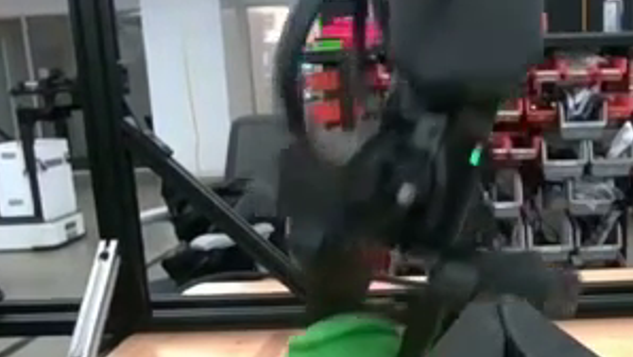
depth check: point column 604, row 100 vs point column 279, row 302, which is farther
point column 604, row 100
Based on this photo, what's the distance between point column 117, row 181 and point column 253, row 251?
16.0 centimetres
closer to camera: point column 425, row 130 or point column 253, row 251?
point column 425, row 130
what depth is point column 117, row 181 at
76.8 centimetres
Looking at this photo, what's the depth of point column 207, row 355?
70.7 centimetres
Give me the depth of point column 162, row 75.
521.1 centimetres
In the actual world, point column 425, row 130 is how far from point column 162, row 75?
510.1 centimetres
